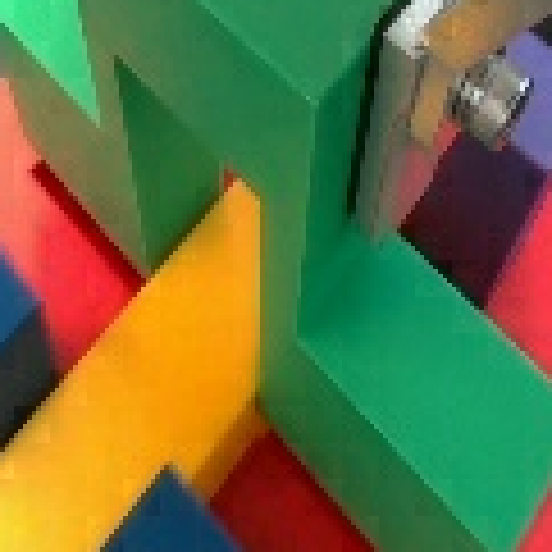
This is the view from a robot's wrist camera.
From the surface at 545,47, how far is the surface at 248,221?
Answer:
8.9 cm
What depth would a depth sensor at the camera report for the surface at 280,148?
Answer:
11.8 cm
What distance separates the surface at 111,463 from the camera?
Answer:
17.0 cm
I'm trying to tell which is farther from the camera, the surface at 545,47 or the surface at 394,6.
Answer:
the surface at 545,47
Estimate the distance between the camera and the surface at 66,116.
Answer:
18.6 cm
